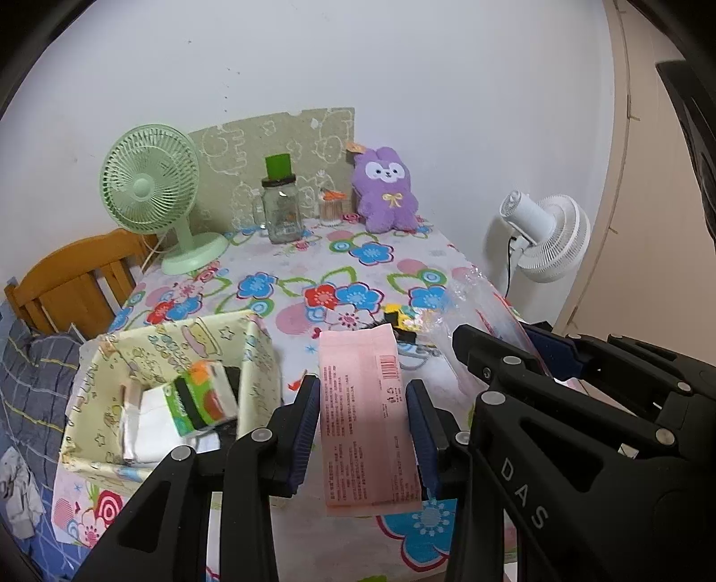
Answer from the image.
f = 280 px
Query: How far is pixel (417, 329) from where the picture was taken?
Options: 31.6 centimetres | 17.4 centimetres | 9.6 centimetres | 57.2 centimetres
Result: 31.6 centimetres
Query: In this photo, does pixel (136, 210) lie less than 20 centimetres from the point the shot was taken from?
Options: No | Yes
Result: No
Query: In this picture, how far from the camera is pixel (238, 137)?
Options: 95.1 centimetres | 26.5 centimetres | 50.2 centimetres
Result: 50.2 centimetres
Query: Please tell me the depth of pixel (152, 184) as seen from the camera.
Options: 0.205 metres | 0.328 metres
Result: 0.328 metres
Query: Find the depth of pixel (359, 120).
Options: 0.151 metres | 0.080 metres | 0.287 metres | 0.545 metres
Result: 0.545 metres
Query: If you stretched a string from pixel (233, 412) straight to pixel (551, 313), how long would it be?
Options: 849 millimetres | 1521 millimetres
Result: 1521 millimetres
